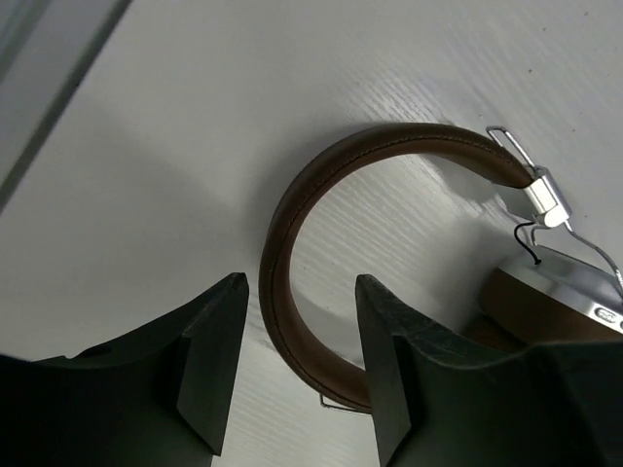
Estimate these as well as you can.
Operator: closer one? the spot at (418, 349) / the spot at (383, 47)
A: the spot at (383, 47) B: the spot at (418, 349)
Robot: B: the spot at (418, 349)
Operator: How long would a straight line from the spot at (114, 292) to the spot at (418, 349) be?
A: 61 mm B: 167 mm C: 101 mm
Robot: B: 167 mm
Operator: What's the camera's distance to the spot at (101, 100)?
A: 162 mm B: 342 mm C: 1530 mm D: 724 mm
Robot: A: 162 mm
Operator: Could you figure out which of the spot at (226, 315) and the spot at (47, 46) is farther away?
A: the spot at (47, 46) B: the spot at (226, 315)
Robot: A: the spot at (47, 46)
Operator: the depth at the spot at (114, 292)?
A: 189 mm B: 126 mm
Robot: A: 189 mm
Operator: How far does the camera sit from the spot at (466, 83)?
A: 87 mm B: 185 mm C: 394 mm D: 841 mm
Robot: B: 185 mm
